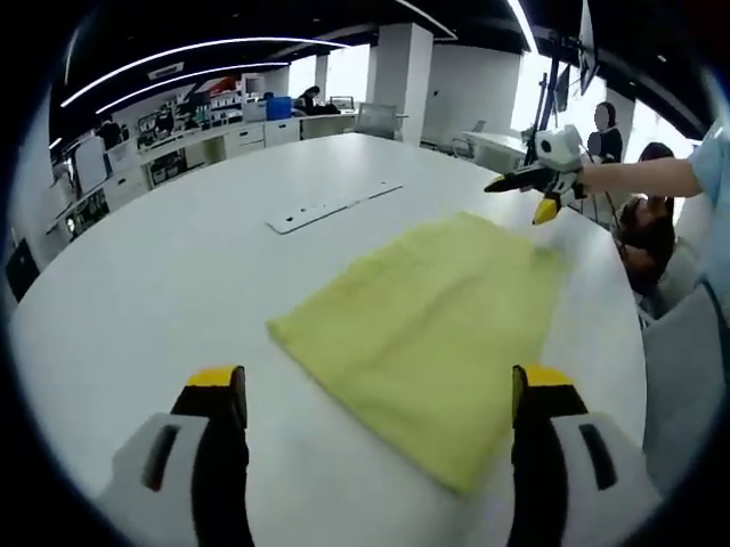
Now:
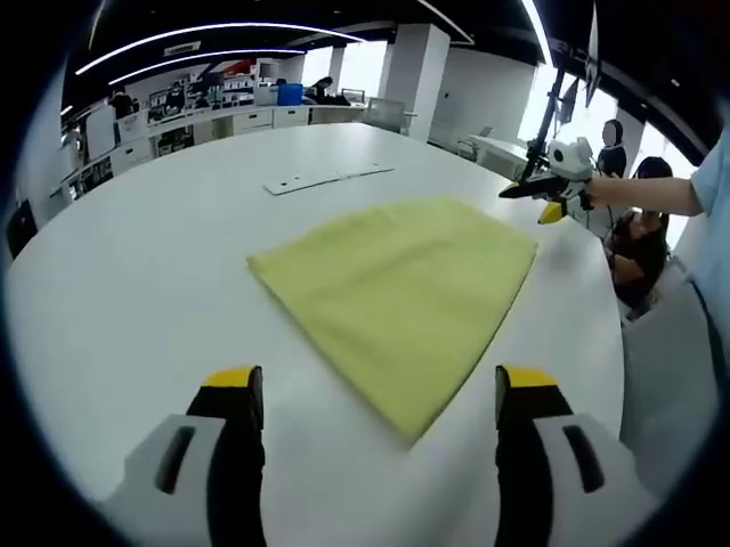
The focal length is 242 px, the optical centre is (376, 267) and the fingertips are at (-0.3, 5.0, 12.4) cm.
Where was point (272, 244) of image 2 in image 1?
[290, 302]
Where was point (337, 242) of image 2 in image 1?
[362, 292]
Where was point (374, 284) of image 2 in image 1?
[411, 343]
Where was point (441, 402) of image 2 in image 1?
[485, 450]
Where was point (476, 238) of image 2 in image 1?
[502, 262]
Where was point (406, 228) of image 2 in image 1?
[431, 264]
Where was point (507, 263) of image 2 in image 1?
[539, 289]
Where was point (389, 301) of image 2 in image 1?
[429, 361]
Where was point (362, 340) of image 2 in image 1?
[407, 410]
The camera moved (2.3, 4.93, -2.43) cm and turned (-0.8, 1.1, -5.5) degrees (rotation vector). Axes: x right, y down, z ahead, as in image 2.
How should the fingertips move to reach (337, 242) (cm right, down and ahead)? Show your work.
In image 1: (362, 292)
Lens distortion: small
Without the rotation = (362, 292) rotated by (0.8, -1.1, 5.5) degrees = (355, 287)
Parallax in y = 287 - 242 = 45 px
Pixels from centre = 287 - 267 = 20 px
Depth = (focal length * move down - pixels from centre * move ahead) / parallax = (242 * 4.93 - 20 * (-2.43)) / 45 = (1193.06 - (-48.6)) / 45 = 1241.66 / 45 = 27.6 cm
Right of the camera: about -4.6 cm
Down from the camera: about -3.0 cm
From the fingertips = (right, down, depth) - fingertips = (-4.6, -3.0, 27.6) - (-0.3, 5.0, 12.4) = (-4.3, -8.0, 15.2) cm
Between the fingers? no
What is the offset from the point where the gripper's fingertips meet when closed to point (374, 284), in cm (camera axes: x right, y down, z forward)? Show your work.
In image 1: (411, 343)
Lens distortion: small
Without the rotation = (411, 343) rotated by (0.8, -1.1, 5.5) degrees = (399, 342)
Parallax in y = 342 - 284 = 58 px
Pixels from centre = 342 - 267 = 75 px
Depth = (focal length * move down - pixels from centre * move ahead) / parallax = (242 * 4.93 - 75 * (-2.43)) / 58 = (1193.06 - (-182.25)) / 58 = 1375.31 / 58 = 23.7 cm
Right of the camera = (x - centre x) * depth / focal length = (374 - 376) * 23.7 / 242 = -0.2 cm
Down from the camera = (y - centre y) * depth / focal length = (284 - 267) * 23.7 / 242 = 1.7 cm
From the fingertips = (right, down, depth) - fingertips = (-0.2, 1.7, 23.7) - (-0.3, 5.0, 12.4) = (0.1, -3.3, 11.3) cm
Between the fingers? no
